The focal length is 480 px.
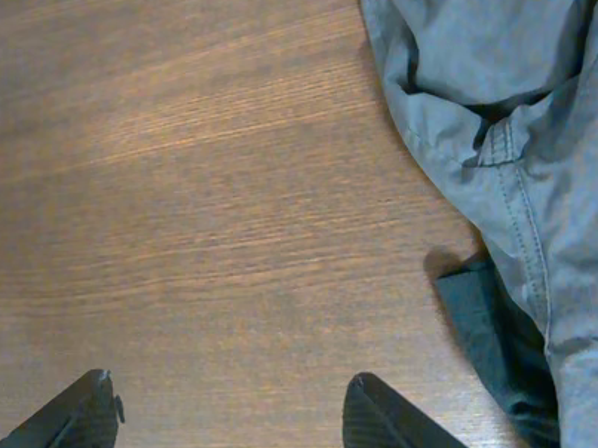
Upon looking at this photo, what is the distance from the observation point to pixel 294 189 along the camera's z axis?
315mm

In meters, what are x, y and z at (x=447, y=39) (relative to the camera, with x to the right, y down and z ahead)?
(0.078, -0.099, 0.270)

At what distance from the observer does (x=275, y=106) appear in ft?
1.045

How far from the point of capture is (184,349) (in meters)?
0.318

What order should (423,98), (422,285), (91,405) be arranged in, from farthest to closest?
(422,285) > (423,98) > (91,405)

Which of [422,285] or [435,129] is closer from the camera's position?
[435,129]

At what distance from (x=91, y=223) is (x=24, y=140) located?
87 millimetres

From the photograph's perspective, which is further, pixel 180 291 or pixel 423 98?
pixel 180 291

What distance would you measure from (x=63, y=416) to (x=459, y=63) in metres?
0.263

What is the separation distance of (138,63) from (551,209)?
0.271m

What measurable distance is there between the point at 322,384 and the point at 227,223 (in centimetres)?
11.9

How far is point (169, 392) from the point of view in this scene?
1.042 ft

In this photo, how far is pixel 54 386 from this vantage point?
32.7 cm

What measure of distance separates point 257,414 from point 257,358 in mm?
36

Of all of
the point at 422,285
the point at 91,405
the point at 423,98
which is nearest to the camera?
the point at 91,405

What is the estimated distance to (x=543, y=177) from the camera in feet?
0.839

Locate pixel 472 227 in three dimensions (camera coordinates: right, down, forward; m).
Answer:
(0.101, 0.002, 0.302)

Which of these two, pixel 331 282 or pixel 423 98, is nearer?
pixel 423 98

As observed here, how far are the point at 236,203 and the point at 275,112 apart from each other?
0.216ft

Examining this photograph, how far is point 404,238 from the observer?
0.306m

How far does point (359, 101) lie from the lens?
12.30 inches

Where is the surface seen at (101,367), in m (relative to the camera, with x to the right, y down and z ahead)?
(-0.139, 0.101, 0.324)

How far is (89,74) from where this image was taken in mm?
334
